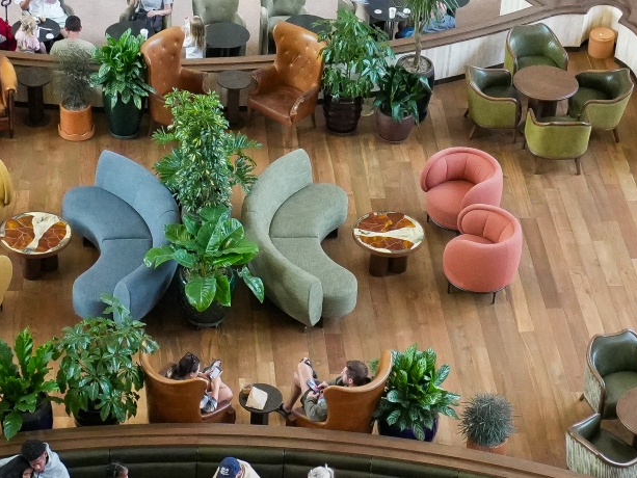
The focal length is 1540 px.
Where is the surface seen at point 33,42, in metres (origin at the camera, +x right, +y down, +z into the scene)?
(-2.40, -1.66, 12.90)

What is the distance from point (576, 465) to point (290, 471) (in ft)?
5.66

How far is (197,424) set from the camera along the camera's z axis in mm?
8969

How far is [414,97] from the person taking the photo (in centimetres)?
1259

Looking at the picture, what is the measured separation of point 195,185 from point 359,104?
2899 millimetres

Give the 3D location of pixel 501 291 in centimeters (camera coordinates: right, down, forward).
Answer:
(129, 37, 1098)

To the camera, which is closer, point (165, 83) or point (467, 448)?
point (467, 448)

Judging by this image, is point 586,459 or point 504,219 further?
point 504,219

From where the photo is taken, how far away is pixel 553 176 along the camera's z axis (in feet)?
40.7

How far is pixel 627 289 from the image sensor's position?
36.3 ft

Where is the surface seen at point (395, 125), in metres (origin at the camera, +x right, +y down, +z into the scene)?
(0.63, -0.93, 12.66)

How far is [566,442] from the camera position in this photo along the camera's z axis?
9.29 metres

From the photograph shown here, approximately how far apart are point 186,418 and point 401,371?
4.29 feet

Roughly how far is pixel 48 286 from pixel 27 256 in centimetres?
31

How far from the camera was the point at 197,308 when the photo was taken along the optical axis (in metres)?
9.81

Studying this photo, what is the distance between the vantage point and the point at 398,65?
12770 mm

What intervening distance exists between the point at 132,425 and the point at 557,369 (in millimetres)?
2988

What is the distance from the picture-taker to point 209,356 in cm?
1027

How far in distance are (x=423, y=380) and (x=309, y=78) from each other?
434 cm

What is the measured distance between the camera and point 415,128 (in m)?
13.0

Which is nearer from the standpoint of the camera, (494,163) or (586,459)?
(586,459)
